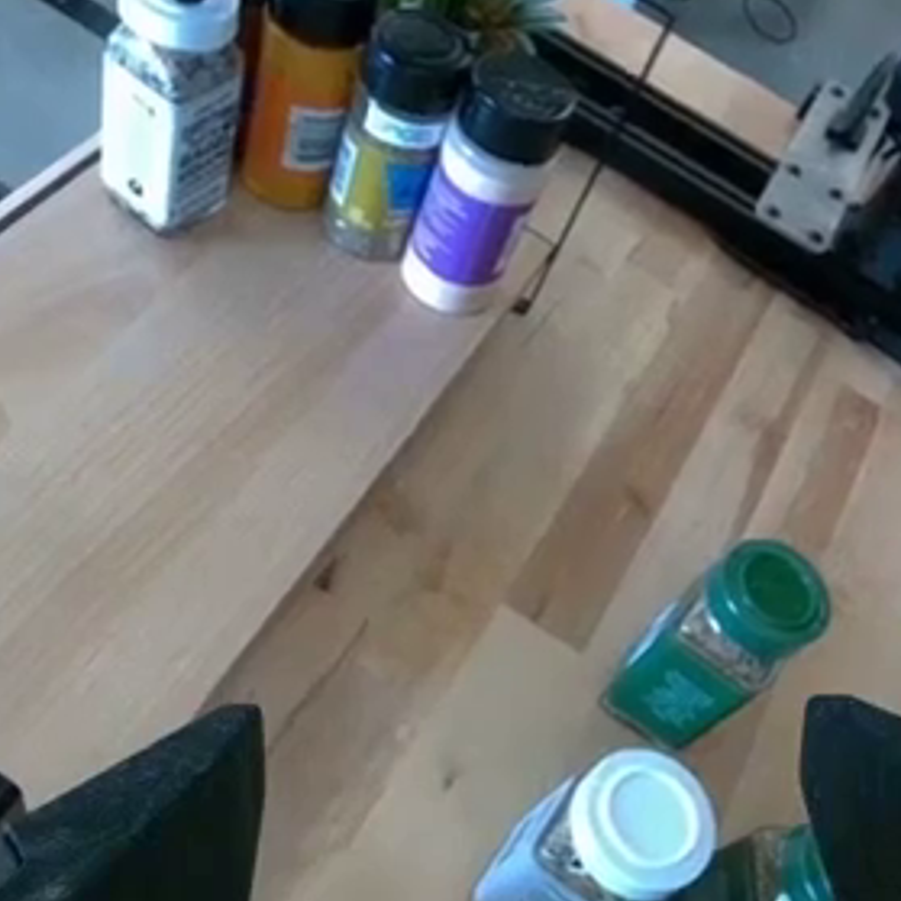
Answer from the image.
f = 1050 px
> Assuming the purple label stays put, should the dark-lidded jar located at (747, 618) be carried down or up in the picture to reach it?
Up.
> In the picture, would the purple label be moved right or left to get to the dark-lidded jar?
Right.
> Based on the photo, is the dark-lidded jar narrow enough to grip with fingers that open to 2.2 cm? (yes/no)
No.
